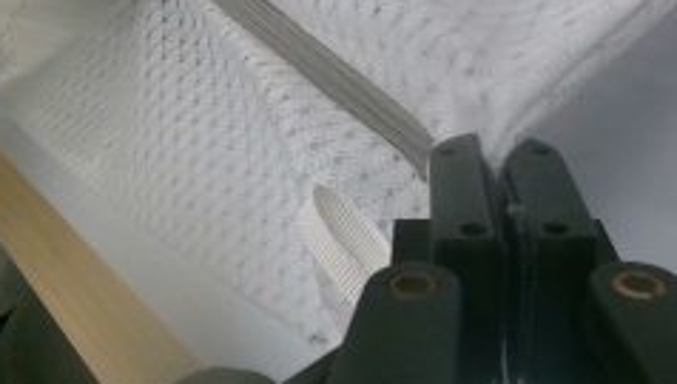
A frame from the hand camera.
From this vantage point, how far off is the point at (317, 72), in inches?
Depth: 7.3 inches.
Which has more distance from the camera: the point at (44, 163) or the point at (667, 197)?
the point at (44, 163)
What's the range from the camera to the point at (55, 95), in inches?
12.2 inches, roughly.
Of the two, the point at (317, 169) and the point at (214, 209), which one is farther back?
The point at (214, 209) is farther.
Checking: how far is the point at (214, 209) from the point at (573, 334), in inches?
Straight line: 6.3 inches.
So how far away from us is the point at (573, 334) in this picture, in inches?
Looks like 3.0 inches.
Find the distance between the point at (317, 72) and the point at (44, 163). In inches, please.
approx 7.1 inches
